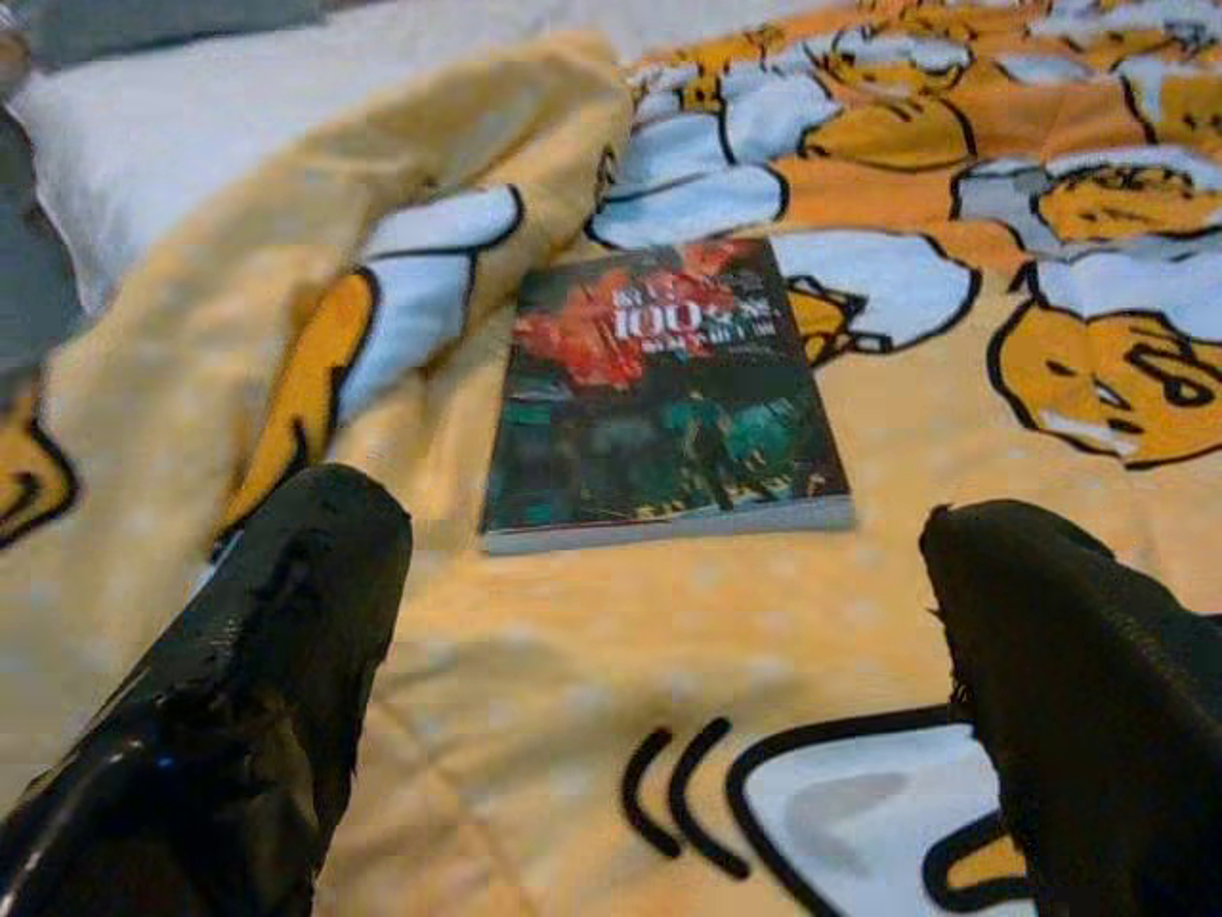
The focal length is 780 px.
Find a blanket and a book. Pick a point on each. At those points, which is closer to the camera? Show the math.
Blanket: at (694, 726), depth: about 22.6 cm
Book: at (663, 415), depth: about 32.9 cm
Depths: 22.6 < 32.9
Closer: blanket
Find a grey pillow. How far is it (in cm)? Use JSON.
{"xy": [69, 33], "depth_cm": 105.5}
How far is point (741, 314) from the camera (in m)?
0.374
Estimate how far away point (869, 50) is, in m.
0.772
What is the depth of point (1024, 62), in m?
0.703
